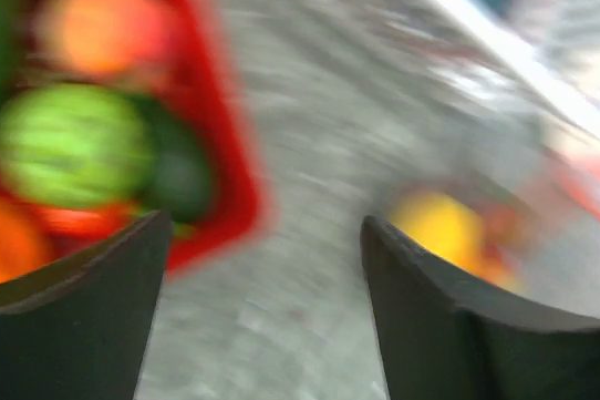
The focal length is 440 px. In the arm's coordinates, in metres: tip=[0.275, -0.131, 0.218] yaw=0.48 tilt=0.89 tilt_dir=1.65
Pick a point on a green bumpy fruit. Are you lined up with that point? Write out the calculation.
Green bumpy fruit: at (71, 146)
Spot straight below the gripper: (175, 179)
Gap right in the picture ≈ -0.061 m
Gap up in the picture ≈ 0.023 m
Picture right, in the arm's axes = (cos(yaw), sin(yaw)) = (cos(0.48), sin(0.48)) = (0.887, 0.462)
Picture up, in the arm's axes = (-sin(yaw), cos(yaw)) = (-0.462, 0.887)
Move = gap right * picture right + gap up * picture up = -0.061 * (0.887, 0.462) + 0.023 * (-0.462, 0.887) = (-0.065, -0.008) m
Target = tip + move = (0.275, -0.131) + (-0.065, -0.008) = (0.210, -0.139) m
Distance to move = sqrt((-0.065)^2 + (-0.008)^2) = 0.065 m
Lined up (within 0.02 m)? 0.065 >= 0.02, so no
